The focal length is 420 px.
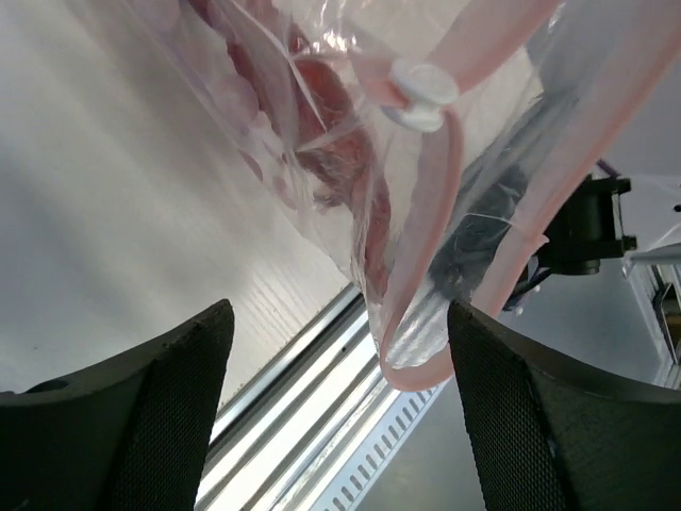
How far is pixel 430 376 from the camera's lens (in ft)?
0.62

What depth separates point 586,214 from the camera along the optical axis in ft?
1.16

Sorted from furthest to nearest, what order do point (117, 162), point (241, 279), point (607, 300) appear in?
point (607, 300), point (241, 279), point (117, 162)

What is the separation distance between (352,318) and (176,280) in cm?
15.5

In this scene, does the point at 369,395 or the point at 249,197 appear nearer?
the point at 249,197

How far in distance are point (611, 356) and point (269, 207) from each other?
589 mm

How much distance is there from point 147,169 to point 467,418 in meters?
0.25

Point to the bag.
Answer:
[352, 160]

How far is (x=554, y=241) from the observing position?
0.38 metres

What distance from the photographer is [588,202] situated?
1.154ft

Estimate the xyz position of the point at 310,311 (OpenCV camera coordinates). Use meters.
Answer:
(-0.027, 0.048, 0.348)

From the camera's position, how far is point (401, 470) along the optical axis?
39.0 cm

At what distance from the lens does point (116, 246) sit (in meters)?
0.27

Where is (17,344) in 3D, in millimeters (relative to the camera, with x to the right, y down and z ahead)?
(-187, 52, 237)

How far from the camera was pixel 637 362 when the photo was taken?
26.70 inches

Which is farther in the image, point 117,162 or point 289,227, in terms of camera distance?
point 289,227

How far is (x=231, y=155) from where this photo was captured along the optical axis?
1.027 ft

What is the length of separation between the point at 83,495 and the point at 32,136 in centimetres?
25.0
